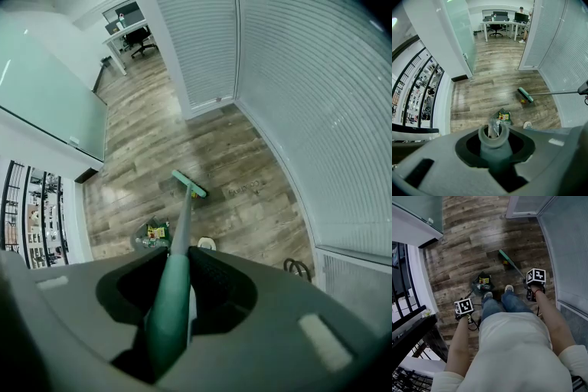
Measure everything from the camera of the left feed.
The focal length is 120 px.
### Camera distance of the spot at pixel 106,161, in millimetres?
Around 888 millimetres.

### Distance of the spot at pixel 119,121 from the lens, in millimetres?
Around 958 millimetres.

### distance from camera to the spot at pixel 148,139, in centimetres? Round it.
Around 86 centimetres.

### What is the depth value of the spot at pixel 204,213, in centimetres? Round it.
Around 72 centimetres.

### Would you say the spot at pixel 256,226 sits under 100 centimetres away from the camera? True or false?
True.

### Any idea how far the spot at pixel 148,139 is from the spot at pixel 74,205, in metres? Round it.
Around 0.97 metres.

